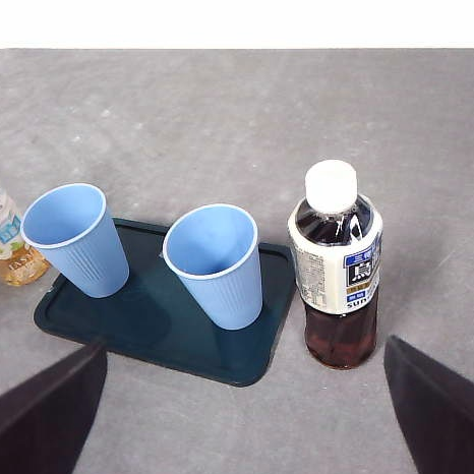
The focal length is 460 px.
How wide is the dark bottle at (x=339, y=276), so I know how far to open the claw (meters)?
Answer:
0.058 m or so.
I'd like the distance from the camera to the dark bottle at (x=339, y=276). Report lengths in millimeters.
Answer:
About 302 mm from the camera.
